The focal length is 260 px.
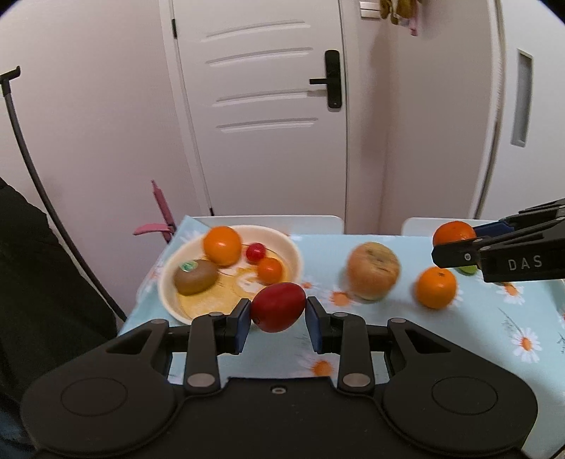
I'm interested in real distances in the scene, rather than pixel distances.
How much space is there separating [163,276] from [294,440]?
0.344 m

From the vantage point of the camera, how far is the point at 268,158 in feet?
4.133

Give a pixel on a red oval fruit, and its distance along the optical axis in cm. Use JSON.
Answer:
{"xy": [279, 307], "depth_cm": 13.7}

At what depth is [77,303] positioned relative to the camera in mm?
466

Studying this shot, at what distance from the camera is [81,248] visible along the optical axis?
0.644 meters

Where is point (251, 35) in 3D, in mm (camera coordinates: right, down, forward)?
(-121, -920, 889)

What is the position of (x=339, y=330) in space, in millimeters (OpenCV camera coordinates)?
(25, 35, 102)

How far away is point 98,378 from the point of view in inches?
2.04

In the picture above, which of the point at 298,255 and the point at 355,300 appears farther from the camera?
the point at 298,255

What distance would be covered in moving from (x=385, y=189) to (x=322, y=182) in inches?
12.59

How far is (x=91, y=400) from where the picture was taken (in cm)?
4.3

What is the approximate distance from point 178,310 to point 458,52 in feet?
2.325

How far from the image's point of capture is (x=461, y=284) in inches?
12.53

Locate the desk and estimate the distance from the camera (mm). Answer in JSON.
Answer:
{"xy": [495, 339], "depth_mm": 235}

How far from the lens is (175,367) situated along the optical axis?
268mm

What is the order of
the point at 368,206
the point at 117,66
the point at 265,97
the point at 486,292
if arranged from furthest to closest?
1. the point at 368,206
2. the point at 265,97
3. the point at 117,66
4. the point at 486,292

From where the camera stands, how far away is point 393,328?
0.089m

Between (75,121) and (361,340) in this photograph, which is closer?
(361,340)

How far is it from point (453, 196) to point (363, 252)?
1.288ft

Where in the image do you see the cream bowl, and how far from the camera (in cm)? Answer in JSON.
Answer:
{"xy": [292, 251], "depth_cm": 37.0}
